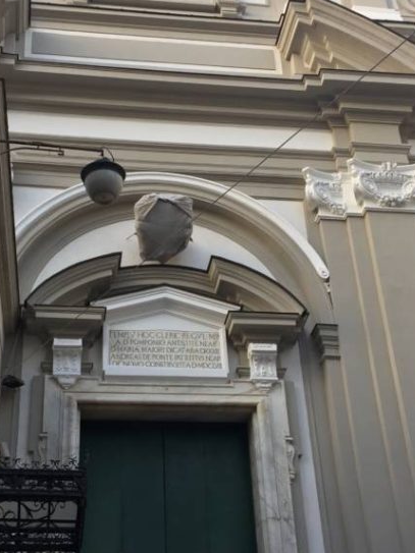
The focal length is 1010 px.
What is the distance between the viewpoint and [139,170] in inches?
472

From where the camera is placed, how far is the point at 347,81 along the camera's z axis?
41.4 feet

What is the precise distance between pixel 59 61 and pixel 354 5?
173 inches

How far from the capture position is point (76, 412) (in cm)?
1019

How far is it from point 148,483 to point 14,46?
590 cm

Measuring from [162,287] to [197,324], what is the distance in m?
0.55

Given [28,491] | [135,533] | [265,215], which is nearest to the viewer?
[28,491]

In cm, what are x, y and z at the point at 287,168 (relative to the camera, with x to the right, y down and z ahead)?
(95, -130, 1227)

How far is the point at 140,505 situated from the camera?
10.1 metres

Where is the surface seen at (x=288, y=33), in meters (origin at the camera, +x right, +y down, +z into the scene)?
(1.04, -3.15, 13.25)

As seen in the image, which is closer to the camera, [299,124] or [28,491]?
[28,491]

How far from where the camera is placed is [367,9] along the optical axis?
1422cm

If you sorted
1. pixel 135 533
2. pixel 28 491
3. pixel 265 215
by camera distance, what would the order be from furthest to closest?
1. pixel 265 215
2. pixel 135 533
3. pixel 28 491

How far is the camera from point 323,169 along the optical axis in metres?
12.3

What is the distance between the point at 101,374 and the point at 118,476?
42.1 inches

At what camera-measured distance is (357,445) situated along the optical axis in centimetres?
1016

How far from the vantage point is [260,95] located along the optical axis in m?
12.7

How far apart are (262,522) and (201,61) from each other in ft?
20.8

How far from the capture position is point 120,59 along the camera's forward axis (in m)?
13.1

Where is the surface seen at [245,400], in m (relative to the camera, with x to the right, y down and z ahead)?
(0.39, 1.28, 10.48)

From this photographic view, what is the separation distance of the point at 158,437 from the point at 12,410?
1.55 m

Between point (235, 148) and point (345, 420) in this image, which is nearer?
point (345, 420)

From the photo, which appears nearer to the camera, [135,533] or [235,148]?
[135,533]
